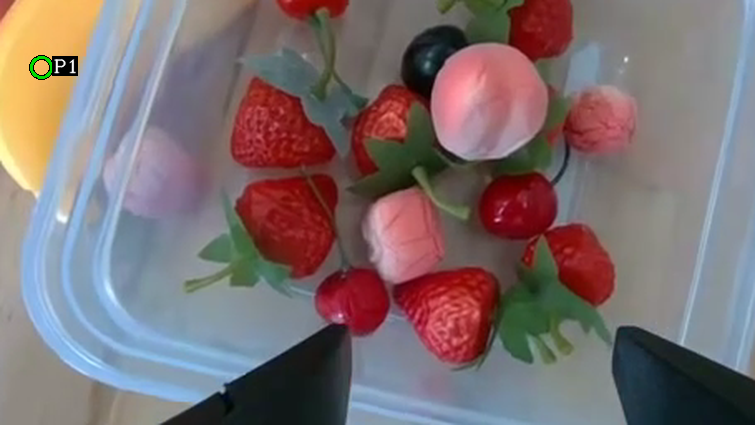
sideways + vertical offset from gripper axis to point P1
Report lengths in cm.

Left: 11.5cm; up: 5.4cm

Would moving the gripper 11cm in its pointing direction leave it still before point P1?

No

